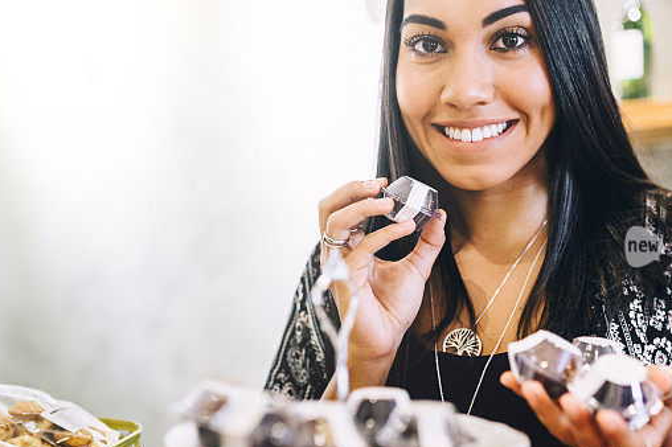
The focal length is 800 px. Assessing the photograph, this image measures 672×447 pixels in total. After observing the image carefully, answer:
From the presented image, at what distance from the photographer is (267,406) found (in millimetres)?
478

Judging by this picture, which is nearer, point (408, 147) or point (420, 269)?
point (420, 269)

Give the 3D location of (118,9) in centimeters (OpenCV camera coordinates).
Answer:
(-77, -76, 291)

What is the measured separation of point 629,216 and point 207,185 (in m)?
1.87

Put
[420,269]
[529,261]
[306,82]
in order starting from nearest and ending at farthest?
1. [420,269]
2. [529,261]
3. [306,82]

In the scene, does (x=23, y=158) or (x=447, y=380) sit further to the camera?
(x=23, y=158)

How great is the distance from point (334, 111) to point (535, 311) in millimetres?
1568

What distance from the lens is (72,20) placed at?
9.75 ft

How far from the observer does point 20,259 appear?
10.1 feet

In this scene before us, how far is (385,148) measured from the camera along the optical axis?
4.12 feet

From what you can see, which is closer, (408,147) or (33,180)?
(408,147)

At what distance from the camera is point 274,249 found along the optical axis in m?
2.65

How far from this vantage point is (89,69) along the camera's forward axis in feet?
9.68

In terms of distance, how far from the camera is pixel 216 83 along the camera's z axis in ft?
9.16

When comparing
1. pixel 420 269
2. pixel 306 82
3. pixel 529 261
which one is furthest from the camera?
pixel 306 82

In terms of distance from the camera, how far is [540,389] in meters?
0.58

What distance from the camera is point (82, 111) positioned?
297cm

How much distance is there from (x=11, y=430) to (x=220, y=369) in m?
1.86

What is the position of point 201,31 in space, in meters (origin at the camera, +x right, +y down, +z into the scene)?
(-0.46, -0.67, 2.83)

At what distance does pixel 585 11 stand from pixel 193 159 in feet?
6.30

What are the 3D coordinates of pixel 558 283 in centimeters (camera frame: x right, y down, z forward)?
(32, 9, 113)

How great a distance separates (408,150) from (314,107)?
142cm

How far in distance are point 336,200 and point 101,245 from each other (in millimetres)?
2281
